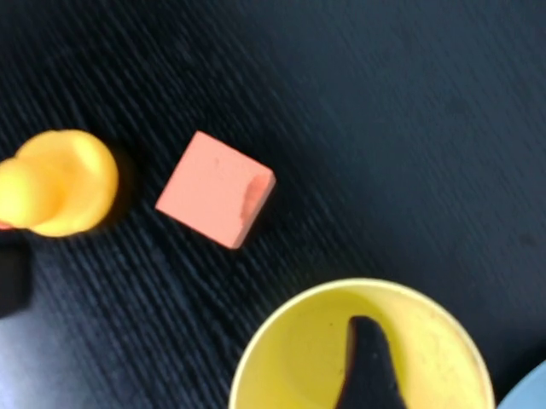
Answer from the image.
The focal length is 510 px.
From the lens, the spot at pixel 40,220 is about 205 mm away.
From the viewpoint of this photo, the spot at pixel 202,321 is 237 mm away.
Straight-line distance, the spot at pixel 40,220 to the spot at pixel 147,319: 67 mm.
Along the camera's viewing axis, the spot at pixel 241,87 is 247 mm out.
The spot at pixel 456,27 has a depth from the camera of 248 mm.
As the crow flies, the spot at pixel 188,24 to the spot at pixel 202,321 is 142 mm.
